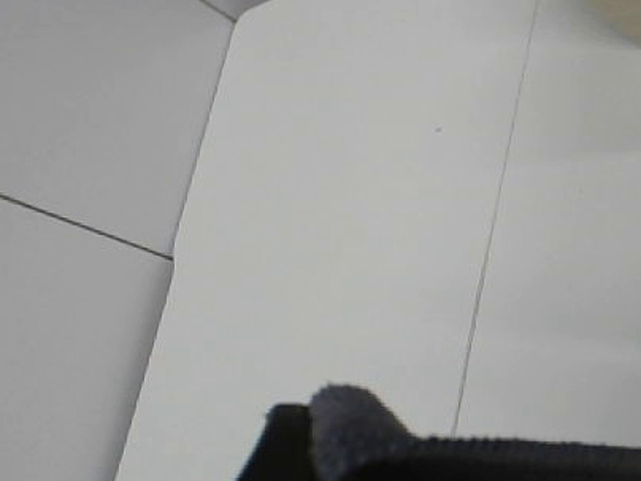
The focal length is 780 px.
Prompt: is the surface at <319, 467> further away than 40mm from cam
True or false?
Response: true

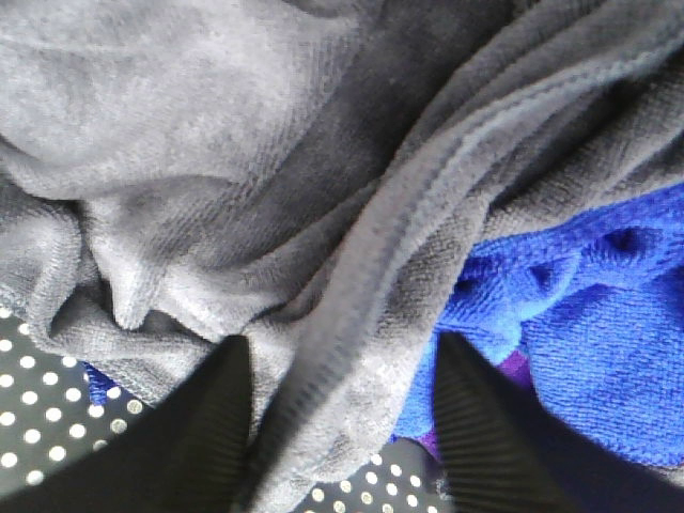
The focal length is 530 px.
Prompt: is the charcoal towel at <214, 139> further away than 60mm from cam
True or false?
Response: true

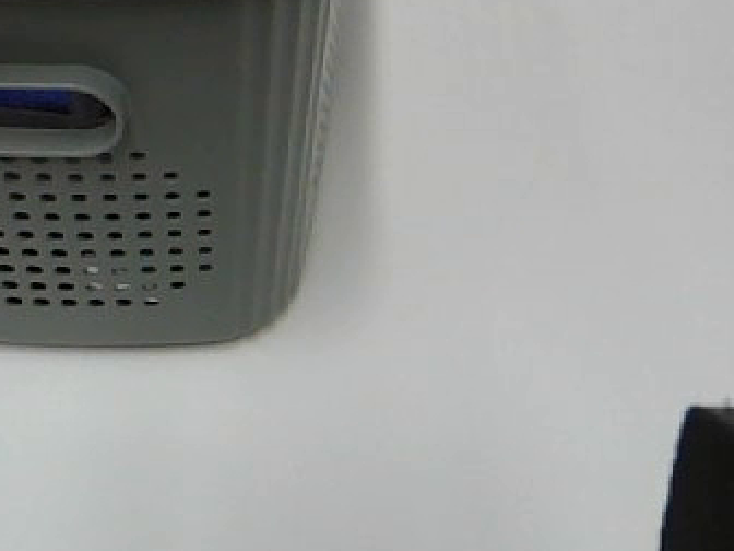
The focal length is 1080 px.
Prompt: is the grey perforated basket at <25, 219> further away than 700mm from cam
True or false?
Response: false

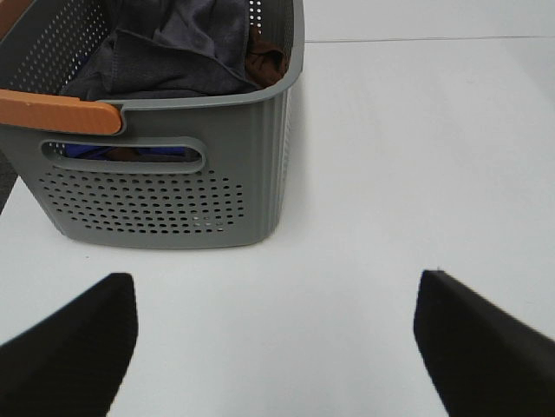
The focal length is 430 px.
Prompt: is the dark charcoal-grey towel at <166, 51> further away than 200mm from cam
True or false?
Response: true

